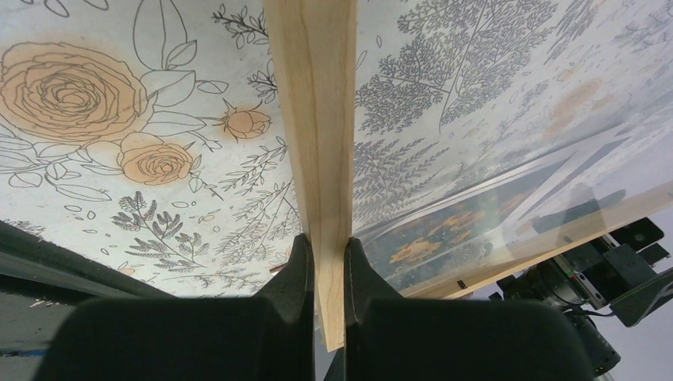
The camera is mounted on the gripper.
**I wonder if the spot at (540, 143) is further away from the camera than the spot at (35, 206).**
Yep

**I want to know how far the spot at (408, 269) is from the camera. Report lengths in centimeters. Leave out the unit.**
40.7

**Measure the spot at (301, 90) to the spot at (404, 195), straight line. Report lengths in centimeters. Leave out the unit.**
21.3

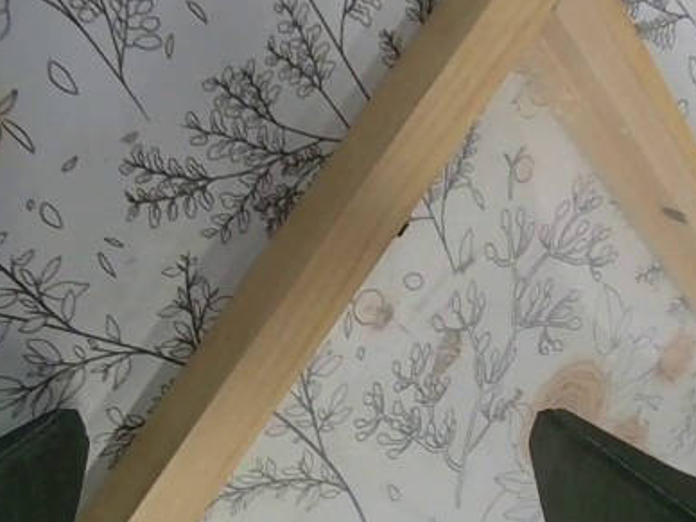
**I wonder if the spot at (180, 320) is further away from the camera than the spot at (63, 418).**
Yep

**I want to know how far the spot at (90, 365) is from the camera. Report lengths in centimeters. Leave out the unit.**
14.8

**Measure the spot at (90, 365) to the spot at (366, 164), straight line. Report lengths in centimeters. Leave out the unit.**
6.9

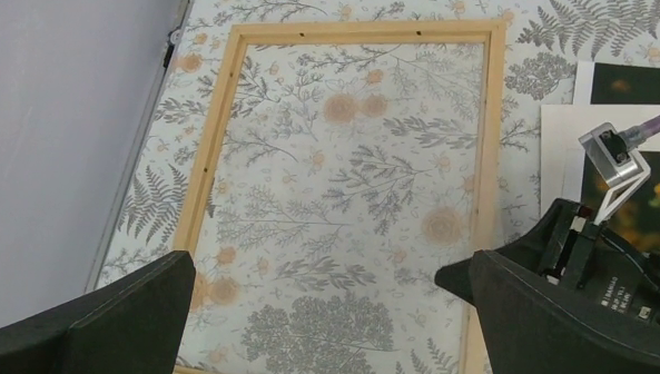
**I wonder if the spot at (284, 333) is further away from the camera than the spot at (234, 66).**
Nope

**I want to know how far the spot at (227, 46) is from the camera. Report lengths in centimeters. Leave out the unit.**
62.3

**Measure the spot at (284, 333) to the spot at (234, 66), straight line. Report lengths in centimeters. Leave out the unit.**
33.6

